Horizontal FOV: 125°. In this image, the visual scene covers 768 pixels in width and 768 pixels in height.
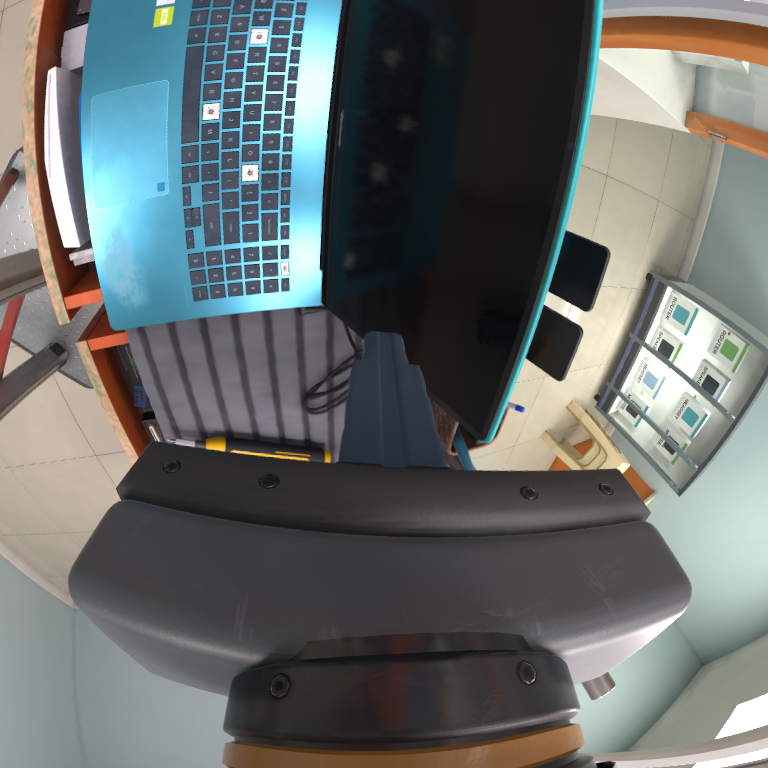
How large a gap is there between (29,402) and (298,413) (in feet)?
4.568

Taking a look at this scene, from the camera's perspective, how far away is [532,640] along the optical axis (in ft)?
0.139

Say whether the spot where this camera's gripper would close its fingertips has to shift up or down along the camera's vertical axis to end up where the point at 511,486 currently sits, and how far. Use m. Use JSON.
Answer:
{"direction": "down", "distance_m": 0.043}

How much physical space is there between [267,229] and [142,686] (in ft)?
9.987

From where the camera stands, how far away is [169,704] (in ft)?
4.538

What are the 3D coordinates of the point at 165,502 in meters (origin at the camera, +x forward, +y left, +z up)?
(0.060, 0.045, -0.024)

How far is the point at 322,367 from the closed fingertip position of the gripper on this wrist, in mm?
245

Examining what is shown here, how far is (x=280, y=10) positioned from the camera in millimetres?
165

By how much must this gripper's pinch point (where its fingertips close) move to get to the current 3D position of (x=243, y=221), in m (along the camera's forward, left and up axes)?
(0.074, 0.127, 0.129)

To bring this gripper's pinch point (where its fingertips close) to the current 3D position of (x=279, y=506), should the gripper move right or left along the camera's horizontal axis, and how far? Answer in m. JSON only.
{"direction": "left", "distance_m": 0.020}

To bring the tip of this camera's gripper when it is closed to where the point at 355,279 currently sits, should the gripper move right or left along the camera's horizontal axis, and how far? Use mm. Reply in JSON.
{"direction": "left", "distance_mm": 23}

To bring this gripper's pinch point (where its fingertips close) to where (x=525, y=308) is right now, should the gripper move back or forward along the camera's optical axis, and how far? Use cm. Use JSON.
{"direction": "back", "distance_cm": 4.3}

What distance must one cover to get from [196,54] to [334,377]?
40.0 centimetres

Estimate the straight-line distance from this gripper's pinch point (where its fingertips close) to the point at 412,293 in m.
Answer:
0.055

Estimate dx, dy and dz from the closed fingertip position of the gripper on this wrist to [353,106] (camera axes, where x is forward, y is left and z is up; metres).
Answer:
(0.012, 0.023, 0.202)

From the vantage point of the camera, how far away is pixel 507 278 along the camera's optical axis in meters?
0.168

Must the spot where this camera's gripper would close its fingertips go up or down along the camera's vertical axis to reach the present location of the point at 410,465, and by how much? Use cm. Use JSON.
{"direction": "down", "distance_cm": 4.2}

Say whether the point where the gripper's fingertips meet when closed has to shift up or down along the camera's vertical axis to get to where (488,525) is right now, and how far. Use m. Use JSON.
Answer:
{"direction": "down", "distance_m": 0.048}

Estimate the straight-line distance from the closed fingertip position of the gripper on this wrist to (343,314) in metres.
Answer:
0.132

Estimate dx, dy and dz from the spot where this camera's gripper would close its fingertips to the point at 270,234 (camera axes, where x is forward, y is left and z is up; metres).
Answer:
(0.089, 0.104, 0.120)
